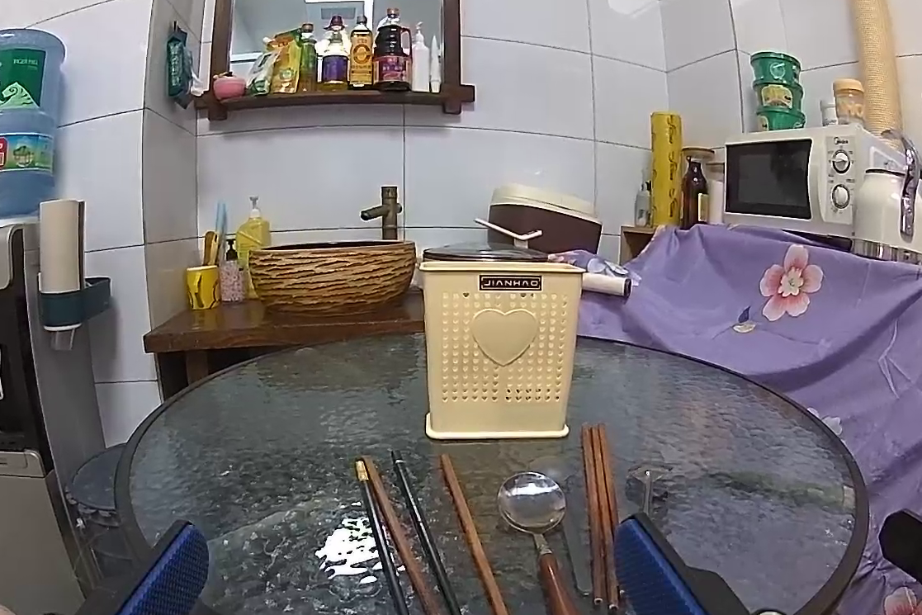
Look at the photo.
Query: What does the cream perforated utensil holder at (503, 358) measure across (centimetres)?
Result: 13 cm.
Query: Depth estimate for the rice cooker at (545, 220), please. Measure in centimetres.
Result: 119 cm.
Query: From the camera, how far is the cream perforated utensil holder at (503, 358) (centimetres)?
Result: 44 cm.
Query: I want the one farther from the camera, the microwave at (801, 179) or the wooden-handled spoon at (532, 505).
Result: The microwave.
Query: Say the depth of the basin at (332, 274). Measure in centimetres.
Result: 99 cm.
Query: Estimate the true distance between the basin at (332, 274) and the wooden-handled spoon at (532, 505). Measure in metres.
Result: 0.77 m.
